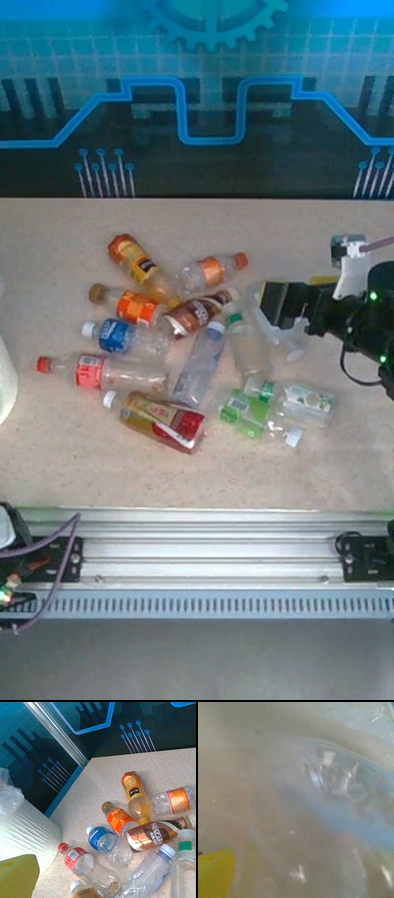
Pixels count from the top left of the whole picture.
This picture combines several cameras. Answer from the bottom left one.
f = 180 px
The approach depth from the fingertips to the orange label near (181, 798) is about 0.302 meters.
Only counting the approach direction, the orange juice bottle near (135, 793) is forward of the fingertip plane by 0.370 meters.
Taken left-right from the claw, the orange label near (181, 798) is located 0.138 meters to the right.
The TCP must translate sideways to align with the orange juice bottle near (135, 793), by 0.033 meters to the right.
